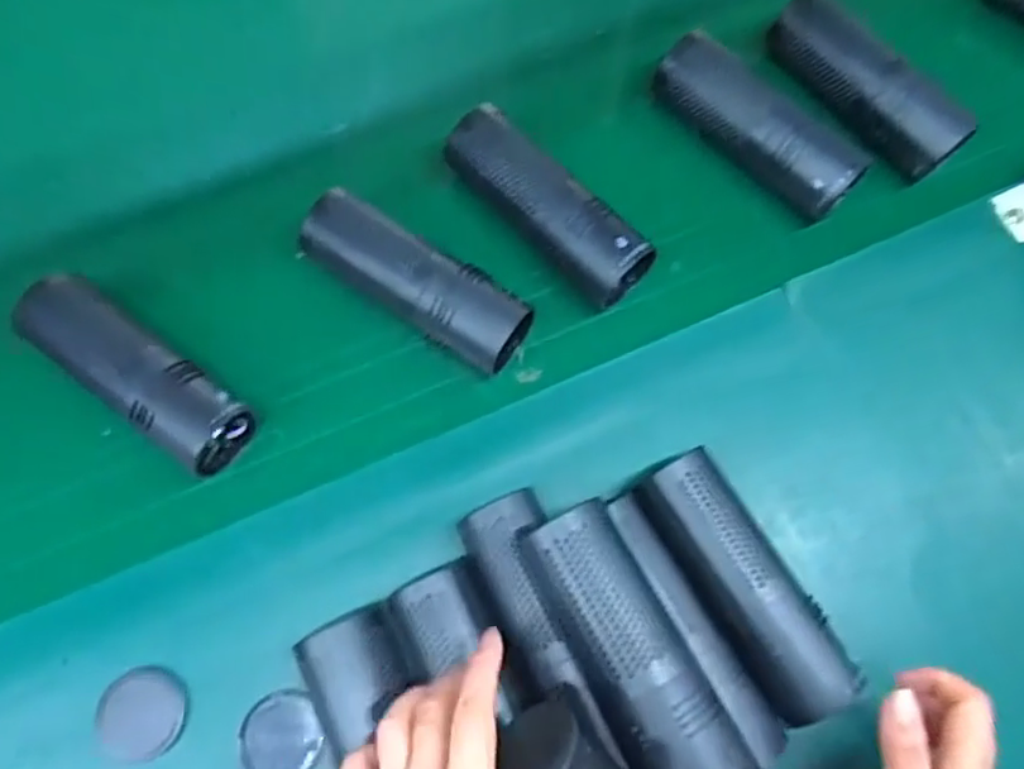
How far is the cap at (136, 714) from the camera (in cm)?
46.6
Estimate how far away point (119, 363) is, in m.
0.484
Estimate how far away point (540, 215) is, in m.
0.524
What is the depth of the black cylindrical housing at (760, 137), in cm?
56.8
